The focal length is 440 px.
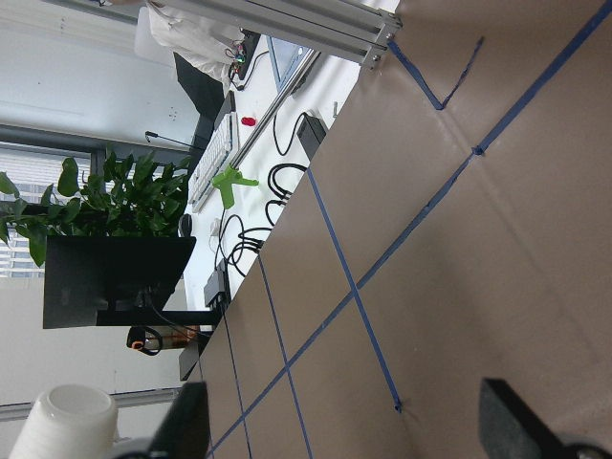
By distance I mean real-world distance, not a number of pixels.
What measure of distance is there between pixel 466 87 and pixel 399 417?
37.2 centimetres

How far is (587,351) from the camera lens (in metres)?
0.34

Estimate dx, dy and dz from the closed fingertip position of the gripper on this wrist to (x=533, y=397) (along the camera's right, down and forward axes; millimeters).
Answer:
(178, 84, 214)

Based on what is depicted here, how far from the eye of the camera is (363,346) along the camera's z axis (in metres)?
0.58

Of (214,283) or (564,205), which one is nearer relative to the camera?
(564,205)

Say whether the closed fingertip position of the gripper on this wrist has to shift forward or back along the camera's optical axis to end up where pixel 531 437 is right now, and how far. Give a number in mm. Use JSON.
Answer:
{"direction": "back", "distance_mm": 50}

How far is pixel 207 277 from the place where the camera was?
1.43 metres

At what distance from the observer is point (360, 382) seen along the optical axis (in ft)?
1.91

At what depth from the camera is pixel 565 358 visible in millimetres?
352

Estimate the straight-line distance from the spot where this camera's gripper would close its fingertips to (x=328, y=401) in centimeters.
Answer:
52.2

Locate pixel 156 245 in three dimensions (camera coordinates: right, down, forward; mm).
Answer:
(-356, 37, 1045)

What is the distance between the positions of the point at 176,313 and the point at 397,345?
2.771 ft

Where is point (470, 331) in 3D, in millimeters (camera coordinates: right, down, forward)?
(159, 99, 433)

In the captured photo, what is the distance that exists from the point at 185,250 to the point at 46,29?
2965 millimetres

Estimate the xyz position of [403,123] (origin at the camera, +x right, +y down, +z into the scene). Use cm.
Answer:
(11.4, -12.7, 53.6)

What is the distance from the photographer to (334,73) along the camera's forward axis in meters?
0.83

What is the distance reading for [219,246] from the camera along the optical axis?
4.384ft

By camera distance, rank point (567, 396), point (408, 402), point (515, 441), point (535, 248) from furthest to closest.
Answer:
1. point (408, 402)
2. point (535, 248)
3. point (567, 396)
4. point (515, 441)

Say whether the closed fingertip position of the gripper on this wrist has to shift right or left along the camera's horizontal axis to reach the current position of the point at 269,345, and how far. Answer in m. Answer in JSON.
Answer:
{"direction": "left", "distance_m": 0.084}

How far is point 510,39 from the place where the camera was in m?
0.41

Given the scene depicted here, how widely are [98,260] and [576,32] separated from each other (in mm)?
993

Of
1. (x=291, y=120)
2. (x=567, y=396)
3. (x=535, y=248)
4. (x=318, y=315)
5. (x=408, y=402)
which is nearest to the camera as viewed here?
(x=567, y=396)

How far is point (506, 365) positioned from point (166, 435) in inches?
14.30

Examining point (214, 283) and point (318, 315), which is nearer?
point (318, 315)

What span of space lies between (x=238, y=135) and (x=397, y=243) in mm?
816

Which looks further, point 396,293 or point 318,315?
point 318,315

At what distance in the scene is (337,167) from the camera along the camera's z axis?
25.90 inches
